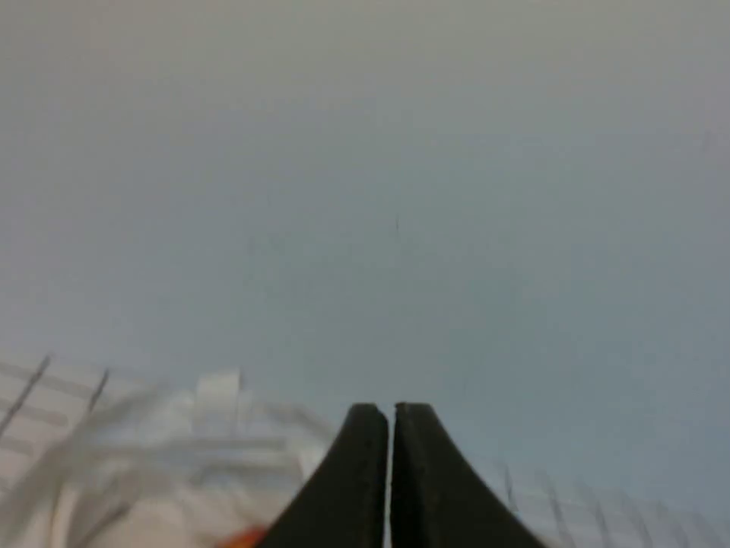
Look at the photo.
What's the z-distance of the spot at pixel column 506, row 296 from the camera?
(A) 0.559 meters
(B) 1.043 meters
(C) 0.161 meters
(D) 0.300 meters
(A)
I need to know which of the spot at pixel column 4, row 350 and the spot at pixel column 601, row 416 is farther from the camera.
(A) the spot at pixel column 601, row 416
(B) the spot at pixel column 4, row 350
(A)
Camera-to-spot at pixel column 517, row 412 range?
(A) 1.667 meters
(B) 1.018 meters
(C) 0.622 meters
(C)
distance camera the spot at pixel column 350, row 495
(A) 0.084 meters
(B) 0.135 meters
(A)
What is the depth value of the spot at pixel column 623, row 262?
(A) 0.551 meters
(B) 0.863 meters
(A)
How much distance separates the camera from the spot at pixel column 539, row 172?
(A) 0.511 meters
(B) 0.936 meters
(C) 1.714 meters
(A)
